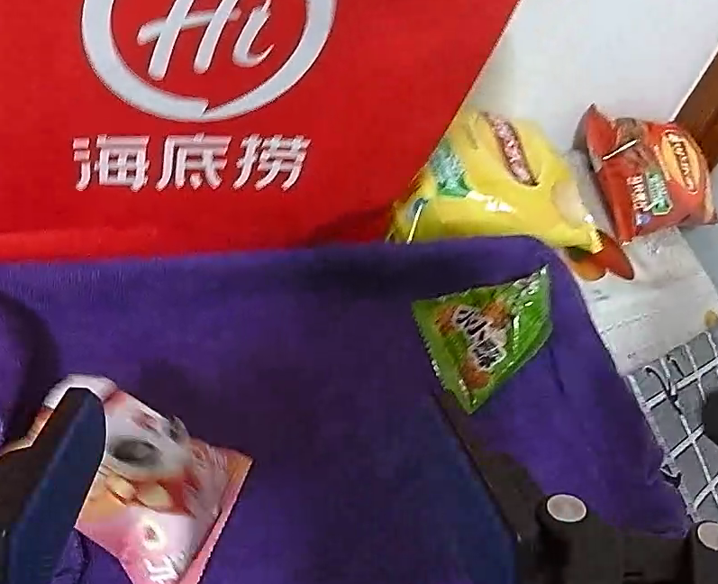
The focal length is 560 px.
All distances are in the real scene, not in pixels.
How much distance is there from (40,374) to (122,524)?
86 millimetres

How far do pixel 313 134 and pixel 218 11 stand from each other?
0.232ft

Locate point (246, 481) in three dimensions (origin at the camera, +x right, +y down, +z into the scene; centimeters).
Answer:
(-4.7, 8.3, 22.8)

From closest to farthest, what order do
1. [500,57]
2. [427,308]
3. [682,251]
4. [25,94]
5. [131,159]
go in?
[25,94]
[131,159]
[427,308]
[500,57]
[682,251]

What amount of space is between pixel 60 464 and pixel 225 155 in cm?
15.5

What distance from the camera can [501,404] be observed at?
0.297 m

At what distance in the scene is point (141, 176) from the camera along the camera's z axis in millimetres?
205

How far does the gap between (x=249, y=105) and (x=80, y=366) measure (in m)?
0.140

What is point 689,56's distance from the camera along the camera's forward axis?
47.3 centimetres

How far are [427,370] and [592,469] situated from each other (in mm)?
113

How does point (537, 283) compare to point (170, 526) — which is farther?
point (537, 283)

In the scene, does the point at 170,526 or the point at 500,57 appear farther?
the point at 500,57

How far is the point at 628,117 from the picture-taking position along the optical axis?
469 millimetres

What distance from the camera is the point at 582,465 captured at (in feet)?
0.931

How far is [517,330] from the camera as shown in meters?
0.281

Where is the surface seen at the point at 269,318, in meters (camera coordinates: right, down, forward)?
(-0.045, 0.014, 0.276)

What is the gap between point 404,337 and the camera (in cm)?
30.3

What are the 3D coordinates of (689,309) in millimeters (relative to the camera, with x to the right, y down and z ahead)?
(298, 20, 432)

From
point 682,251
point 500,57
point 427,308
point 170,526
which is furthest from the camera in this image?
point 682,251

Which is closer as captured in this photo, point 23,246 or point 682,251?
point 23,246

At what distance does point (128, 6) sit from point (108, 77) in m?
0.029

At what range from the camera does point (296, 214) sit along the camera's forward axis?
254mm

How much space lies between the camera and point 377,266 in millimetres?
293
